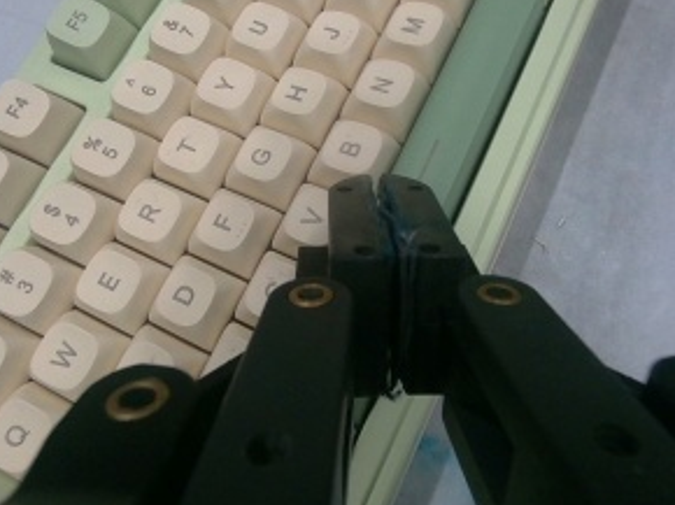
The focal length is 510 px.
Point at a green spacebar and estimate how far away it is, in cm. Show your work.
Pixel: (445, 143)
Opposite edges: (438, 75), (503, 106)
Size in pixels = sqrt((503 - 438)^2 + (106 - 75)^2) = 72 px
Real size ≈ 1.8 cm
Depth = focal length * real size / size in pixels = 510 * 1.8 / 72 = 12.8 cm
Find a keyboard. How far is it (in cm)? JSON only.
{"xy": [212, 91], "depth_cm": 12.8}
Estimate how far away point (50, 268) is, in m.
0.12
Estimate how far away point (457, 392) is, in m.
0.08
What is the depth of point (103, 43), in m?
0.14
